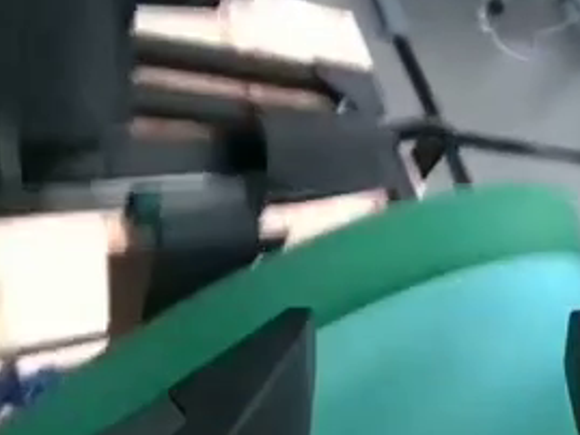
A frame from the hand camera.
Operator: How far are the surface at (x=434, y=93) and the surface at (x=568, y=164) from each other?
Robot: 20.9 inches
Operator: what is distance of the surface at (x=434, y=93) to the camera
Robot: 88.4 inches
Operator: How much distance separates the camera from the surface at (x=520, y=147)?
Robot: 88.0 inches
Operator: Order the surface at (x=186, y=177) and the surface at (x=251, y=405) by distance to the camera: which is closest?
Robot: The surface at (x=251, y=405)
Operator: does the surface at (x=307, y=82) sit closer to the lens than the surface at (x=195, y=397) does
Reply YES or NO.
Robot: NO
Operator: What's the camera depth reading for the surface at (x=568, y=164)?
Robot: 90.2 inches
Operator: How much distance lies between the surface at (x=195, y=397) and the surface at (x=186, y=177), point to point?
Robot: 3.6 inches
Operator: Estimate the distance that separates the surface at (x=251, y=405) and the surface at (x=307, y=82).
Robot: 20.9 inches
